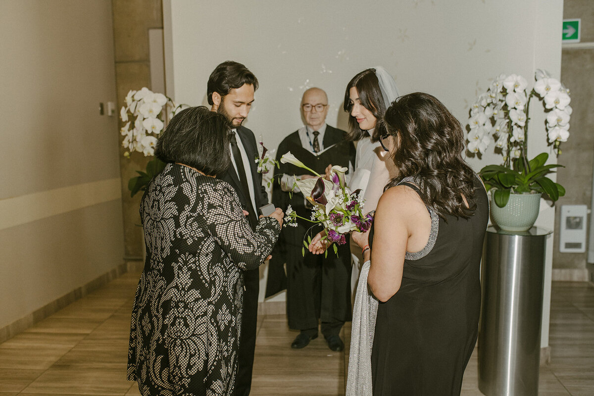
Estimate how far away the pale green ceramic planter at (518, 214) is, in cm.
273.0
